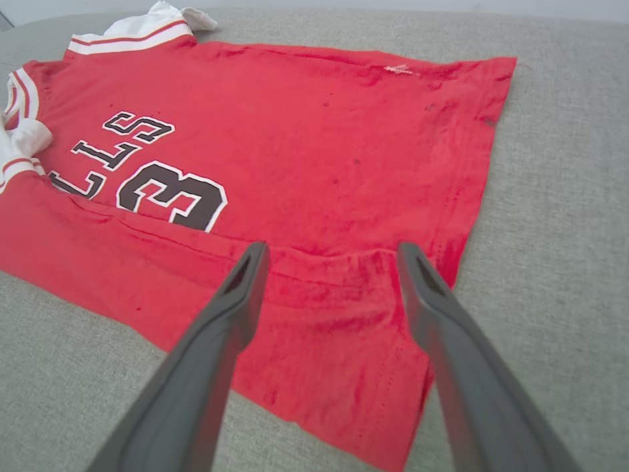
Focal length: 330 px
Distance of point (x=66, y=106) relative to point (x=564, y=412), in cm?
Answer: 42.7 centimeters
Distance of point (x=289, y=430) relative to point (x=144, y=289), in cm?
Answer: 11.0 centimeters
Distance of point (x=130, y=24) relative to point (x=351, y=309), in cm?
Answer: 38.1 centimeters
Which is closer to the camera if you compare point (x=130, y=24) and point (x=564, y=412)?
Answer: Point (x=564, y=412)
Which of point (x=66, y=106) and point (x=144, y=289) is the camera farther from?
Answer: Point (x=66, y=106)
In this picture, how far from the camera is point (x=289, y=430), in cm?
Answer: 14.7 centimeters
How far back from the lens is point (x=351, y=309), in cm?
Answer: 16.0 centimeters
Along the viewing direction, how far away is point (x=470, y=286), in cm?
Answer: 15.6 centimeters
